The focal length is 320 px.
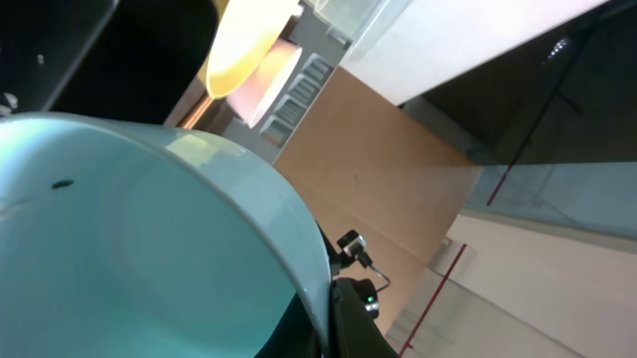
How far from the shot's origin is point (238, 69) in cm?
33.5

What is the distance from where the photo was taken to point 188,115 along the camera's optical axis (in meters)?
0.317

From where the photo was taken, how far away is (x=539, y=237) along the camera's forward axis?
1766 mm

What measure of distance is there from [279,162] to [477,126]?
0.704m

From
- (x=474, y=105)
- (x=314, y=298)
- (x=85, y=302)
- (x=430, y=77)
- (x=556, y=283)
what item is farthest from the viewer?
(x=556, y=283)

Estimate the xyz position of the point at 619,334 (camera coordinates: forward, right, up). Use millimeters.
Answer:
(1266, 1177, -612)

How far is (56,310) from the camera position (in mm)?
115

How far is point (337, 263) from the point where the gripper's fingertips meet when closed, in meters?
0.429

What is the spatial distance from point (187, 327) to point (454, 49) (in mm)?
785

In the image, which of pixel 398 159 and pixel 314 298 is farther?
pixel 398 159

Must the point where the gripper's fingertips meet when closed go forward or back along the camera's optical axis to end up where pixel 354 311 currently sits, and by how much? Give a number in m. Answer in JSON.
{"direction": "back", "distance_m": 0.022}

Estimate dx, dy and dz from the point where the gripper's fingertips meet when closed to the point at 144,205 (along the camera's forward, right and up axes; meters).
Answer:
(0.028, -0.067, 0.024)

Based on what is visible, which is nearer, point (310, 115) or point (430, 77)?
point (430, 77)

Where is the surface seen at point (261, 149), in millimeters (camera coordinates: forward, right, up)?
(498, -92, 46)

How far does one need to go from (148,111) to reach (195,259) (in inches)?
3.09

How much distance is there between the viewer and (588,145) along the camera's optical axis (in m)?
1.659

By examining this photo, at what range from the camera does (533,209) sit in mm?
1889

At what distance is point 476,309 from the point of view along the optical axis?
5.961 feet

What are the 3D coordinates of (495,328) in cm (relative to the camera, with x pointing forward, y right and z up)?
(166.3, 90.5, -77.5)

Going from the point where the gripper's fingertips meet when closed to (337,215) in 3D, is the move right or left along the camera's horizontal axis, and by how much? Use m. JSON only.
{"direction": "right", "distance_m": 0.059}

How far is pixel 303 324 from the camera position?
6.7 cm

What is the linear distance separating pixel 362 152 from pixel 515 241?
1.330 m

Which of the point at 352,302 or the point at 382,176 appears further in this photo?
the point at 382,176

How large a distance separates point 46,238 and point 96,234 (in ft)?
0.049

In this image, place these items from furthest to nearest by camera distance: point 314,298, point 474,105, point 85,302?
point 474,105, point 85,302, point 314,298

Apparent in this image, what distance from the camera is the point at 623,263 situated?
1390 millimetres

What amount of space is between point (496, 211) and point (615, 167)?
0.656m
